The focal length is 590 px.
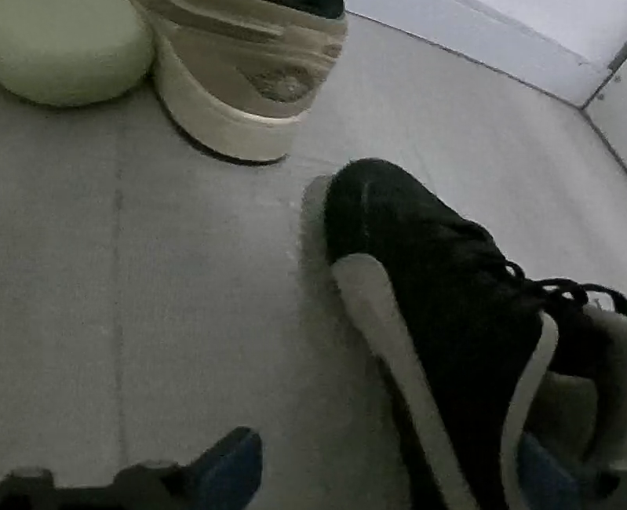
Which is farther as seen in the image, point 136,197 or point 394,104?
point 394,104

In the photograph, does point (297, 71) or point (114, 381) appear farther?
point (297, 71)

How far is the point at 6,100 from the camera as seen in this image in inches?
10.04

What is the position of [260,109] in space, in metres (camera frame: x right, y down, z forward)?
(-0.026, -0.070, 0.275)

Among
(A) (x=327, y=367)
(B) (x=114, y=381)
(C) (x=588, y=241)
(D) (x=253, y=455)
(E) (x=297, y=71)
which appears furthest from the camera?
(C) (x=588, y=241)

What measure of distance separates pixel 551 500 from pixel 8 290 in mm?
185

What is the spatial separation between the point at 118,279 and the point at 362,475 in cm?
11.7

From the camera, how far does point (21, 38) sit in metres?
0.25

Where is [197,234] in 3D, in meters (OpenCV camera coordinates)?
(-0.050, -0.009, 0.249)

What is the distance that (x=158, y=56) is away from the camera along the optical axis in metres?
0.29

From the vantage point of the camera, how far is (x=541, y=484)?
11.8 cm

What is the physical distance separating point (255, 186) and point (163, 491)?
214 millimetres

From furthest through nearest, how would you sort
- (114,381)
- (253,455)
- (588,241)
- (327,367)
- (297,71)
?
(588,241) → (297,71) → (327,367) → (114,381) → (253,455)

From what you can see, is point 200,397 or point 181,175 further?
point 181,175

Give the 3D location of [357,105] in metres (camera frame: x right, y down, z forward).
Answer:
(0.029, -0.104, 0.398)

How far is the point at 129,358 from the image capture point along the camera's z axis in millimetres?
195

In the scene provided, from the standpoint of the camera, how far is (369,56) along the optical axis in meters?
0.47

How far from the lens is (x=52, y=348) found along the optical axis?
0.18 m

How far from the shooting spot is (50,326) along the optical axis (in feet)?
0.62

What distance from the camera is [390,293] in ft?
0.72

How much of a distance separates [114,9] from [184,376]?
207mm

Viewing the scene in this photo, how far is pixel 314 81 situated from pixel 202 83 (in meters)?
0.05

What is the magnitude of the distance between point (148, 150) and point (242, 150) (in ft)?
0.15
